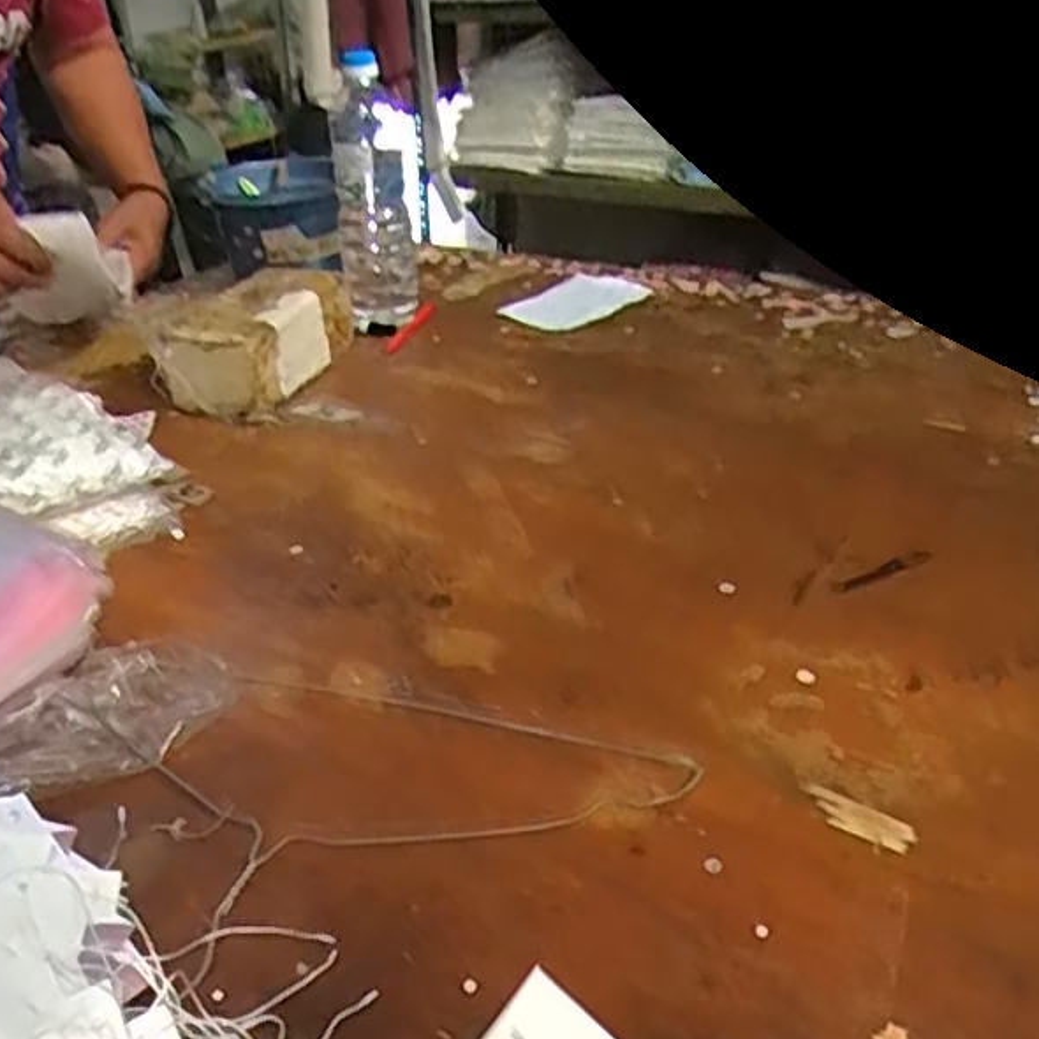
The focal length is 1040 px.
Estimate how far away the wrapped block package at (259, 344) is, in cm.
100.0
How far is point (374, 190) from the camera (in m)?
1.029
